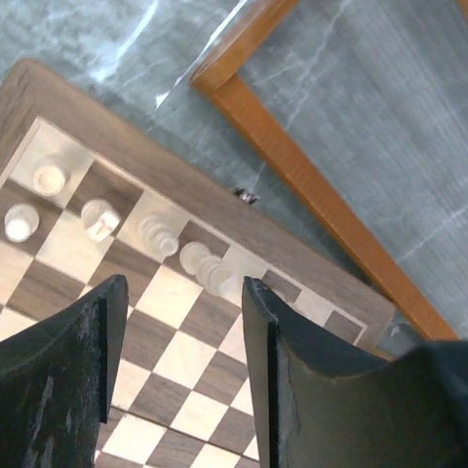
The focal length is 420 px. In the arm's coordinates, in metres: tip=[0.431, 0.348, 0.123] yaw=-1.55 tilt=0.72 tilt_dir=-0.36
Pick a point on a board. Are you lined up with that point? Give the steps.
Board: at (2, 283)
Going straight down, the gripper lands at: (142, 234)
Gap right in the picture ≈ -0.072 m
Gap up in the picture ≈ -0.021 m
Picture right, in the arm's axes = (cos(yaw), sin(yaw)) = (cos(-1.55), sin(-1.55)) = (0.021, -1.000)
Picture up, in the arm's axes = (-sin(yaw), cos(yaw)) = (1.000, 0.021)
Move = gap right · picture right + gap up · picture up = -0.072 · (0.021, -1.000) + (-0.021) · (1.000, 0.021) = (-0.023, 0.072) m
Target = tip + move = (0.431, 0.348) + (-0.023, 0.072) = (0.408, 0.420) m
Length of the move = √((-0.023)² + 0.072²) = 0.076 m
Lined up (within 0.02 m)? 0.076 ≥ 0.02, so no
